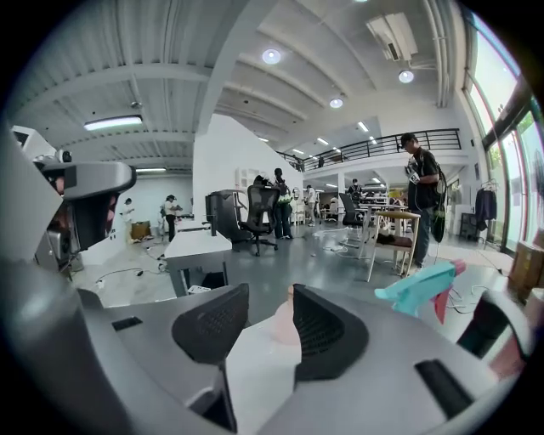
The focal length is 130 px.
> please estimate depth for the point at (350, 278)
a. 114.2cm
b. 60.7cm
a
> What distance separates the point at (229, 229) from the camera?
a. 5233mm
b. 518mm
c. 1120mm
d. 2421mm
d
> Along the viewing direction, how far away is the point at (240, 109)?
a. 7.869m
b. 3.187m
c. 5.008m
c
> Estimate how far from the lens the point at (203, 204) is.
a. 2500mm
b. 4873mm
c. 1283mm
a
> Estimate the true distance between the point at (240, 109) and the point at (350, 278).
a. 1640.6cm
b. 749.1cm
b
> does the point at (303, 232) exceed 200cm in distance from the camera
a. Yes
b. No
a
